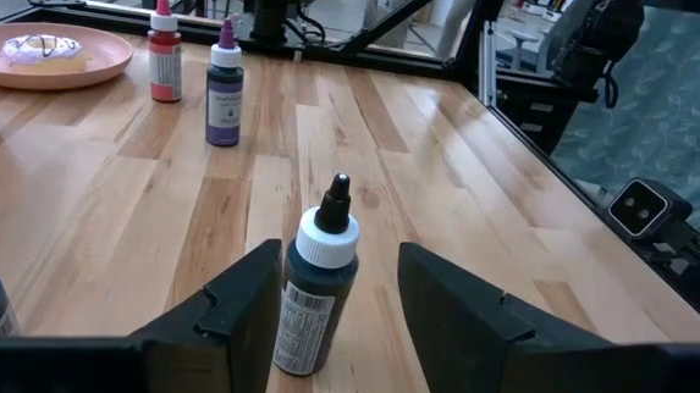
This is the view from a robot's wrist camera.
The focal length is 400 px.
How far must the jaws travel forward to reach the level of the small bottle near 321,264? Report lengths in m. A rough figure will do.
approx. 0.05 metres

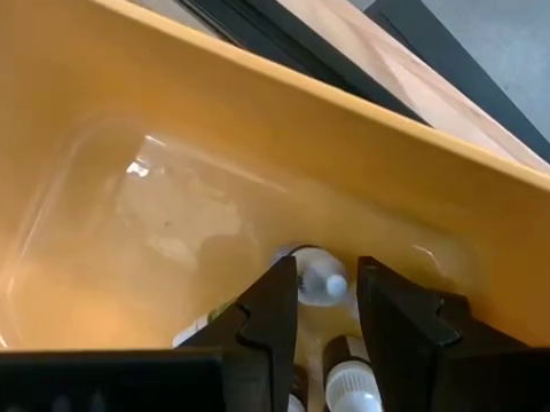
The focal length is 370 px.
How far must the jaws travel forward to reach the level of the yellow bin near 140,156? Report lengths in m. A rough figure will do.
approx. 0.05 metres

